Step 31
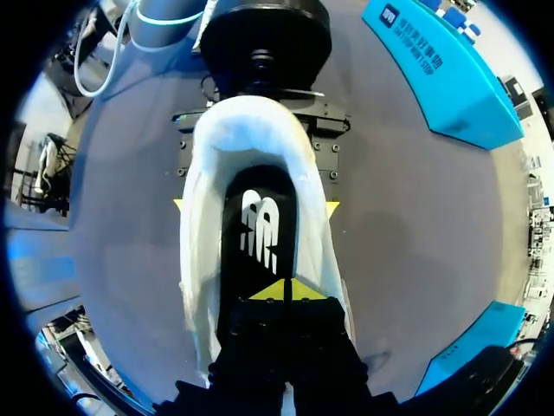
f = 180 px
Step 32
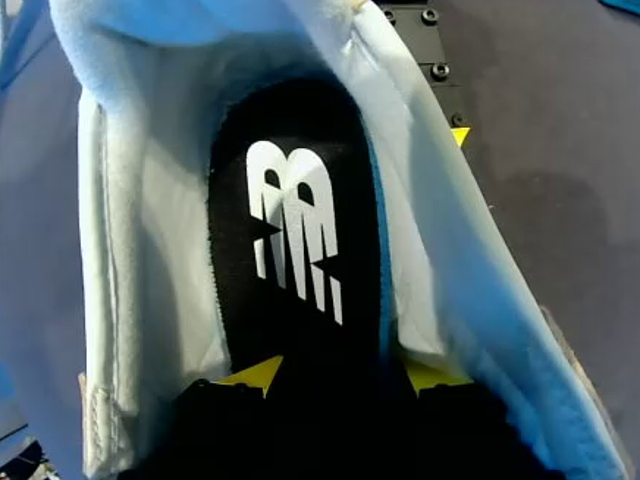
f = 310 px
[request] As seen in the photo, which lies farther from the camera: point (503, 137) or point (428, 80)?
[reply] Point (503, 137).
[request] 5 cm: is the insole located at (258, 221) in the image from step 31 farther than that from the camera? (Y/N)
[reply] Y.
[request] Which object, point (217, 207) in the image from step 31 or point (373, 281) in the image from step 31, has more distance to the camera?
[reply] Point (373, 281) in the image from step 31.
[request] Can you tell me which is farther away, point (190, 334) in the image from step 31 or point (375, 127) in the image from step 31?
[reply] Point (375, 127) in the image from step 31.
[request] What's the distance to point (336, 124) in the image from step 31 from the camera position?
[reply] 11.4 cm.
